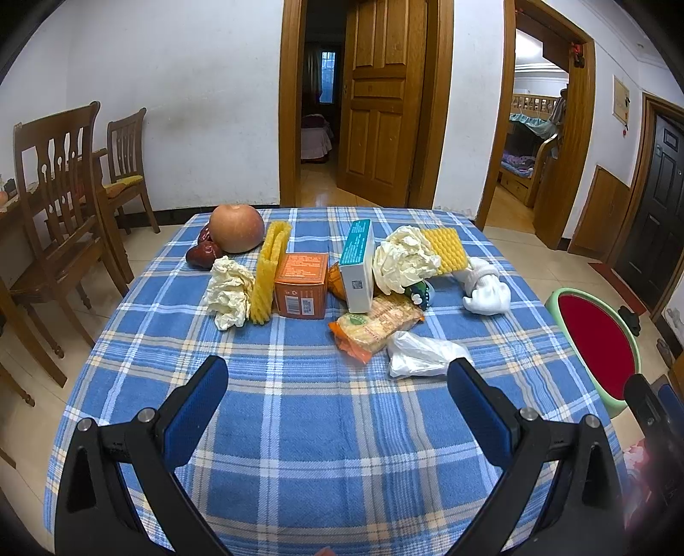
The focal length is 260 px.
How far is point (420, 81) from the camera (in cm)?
128.1
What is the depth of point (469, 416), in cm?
8.3
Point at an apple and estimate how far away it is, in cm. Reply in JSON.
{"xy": [237, 229], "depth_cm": 31.1}
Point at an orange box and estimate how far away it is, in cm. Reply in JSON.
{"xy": [302, 291], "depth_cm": 22.9}
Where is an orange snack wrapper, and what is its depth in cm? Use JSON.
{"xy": [376, 327], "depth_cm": 21.8}
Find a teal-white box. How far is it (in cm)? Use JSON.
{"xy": [359, 267], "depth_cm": 20.0}
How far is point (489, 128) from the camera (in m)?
1.244
